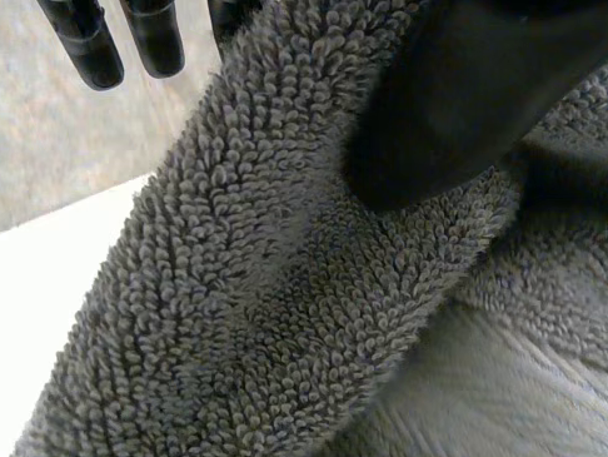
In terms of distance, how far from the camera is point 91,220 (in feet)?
1.903

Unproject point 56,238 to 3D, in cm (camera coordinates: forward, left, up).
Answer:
(55.9, 28.1, -1.1)

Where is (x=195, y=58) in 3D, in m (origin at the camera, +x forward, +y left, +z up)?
(0.672, 0.149, 0.236)

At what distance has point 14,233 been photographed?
60.4 cm

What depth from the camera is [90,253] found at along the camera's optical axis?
50.6 cm

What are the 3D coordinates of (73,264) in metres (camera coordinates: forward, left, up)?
(0.495, 0.231, -0.036)

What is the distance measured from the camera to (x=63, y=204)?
25.42 inches

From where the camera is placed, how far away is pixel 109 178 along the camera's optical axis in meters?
0.664

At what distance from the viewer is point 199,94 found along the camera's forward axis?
691mm

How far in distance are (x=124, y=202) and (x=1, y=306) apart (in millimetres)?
195

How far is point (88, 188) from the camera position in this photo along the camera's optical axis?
2.147 ft

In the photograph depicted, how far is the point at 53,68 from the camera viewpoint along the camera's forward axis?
0.597 meters

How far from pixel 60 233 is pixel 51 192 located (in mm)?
98

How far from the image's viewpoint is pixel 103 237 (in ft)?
1.757
